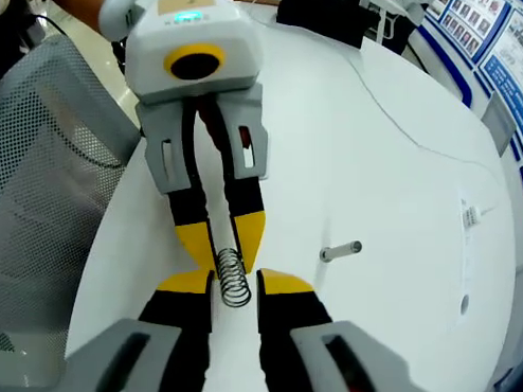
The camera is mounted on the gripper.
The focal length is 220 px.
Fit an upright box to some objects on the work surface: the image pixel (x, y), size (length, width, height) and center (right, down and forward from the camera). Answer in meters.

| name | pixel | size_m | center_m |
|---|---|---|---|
| metal cylinder | [327, 254] | [0.014, 0.011, 0.058] | [0.074, 0.056, 0.205] |

